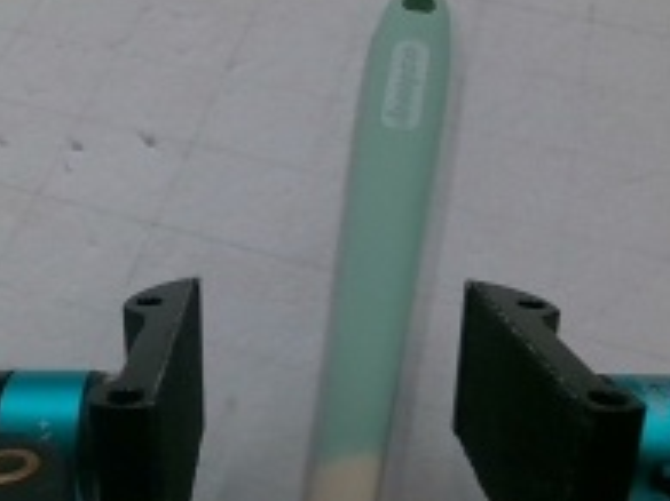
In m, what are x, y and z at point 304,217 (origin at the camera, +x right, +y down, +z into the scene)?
(-0.006, -0.006, 0.138)

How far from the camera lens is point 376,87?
0.152 metres

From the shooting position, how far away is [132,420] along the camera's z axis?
0.068 m

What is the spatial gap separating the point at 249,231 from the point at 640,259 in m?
0.071

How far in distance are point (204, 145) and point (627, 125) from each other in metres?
0.085

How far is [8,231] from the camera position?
13.1 centimetres

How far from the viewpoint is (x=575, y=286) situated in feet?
0.444

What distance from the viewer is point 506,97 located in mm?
159

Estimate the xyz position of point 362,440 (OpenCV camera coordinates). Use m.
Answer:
(0.004, 0.030, 0.115)

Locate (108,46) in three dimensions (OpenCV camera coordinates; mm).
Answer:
(-49, -44, 159)

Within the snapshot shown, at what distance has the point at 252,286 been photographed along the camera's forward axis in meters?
0.129

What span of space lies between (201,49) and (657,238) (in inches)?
3.87

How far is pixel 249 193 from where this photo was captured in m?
0.140

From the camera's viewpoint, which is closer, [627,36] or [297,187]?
[297,187]

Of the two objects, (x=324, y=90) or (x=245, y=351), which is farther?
(x=324, y=90)

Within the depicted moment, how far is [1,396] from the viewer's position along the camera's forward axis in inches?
2.94

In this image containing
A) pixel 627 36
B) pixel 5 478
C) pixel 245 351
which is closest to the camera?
pixel 5 478

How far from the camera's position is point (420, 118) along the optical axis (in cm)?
14.8

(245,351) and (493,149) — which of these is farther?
(493,149)

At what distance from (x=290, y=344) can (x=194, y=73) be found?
0.216 ft

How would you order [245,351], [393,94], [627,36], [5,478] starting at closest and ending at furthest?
[5,478], [245,351], [393,94], [627,36]

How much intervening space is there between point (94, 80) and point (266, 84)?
3.6 cm

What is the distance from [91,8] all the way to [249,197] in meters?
0.064
